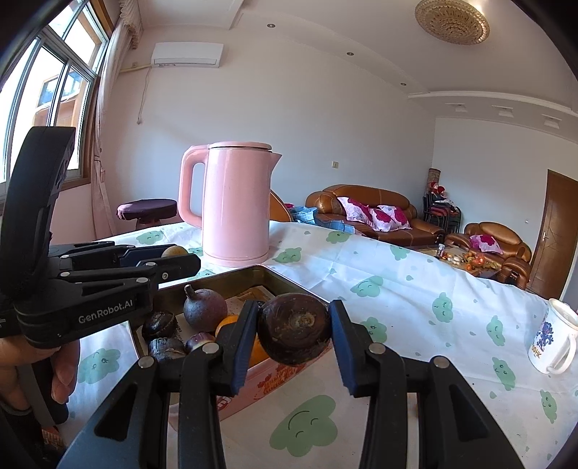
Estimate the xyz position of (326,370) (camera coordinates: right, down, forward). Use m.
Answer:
(0.035, 0.123, 0.197)

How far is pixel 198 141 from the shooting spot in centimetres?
203.4

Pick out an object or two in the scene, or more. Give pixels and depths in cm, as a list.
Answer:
- dark brown fruit (294,330): 10.4 cm

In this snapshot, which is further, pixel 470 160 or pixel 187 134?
pixel 470 160

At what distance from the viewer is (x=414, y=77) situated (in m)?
2.265

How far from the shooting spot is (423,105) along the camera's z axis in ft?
10.075

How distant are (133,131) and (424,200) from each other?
462.0 centimetres

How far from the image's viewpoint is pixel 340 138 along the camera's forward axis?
8.965 ft

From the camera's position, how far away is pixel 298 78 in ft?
7.198

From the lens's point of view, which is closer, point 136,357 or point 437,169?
point 136,357

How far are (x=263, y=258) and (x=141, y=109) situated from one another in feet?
8.008

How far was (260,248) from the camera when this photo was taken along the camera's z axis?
421mm

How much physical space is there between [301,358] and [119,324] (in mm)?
237

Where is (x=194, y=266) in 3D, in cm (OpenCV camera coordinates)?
(-7.5, 1.4, 16.1)

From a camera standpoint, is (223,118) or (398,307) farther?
(223,118)

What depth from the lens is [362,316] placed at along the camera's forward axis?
291mm

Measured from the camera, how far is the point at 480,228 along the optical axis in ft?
8.624

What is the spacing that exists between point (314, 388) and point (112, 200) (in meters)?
2.630
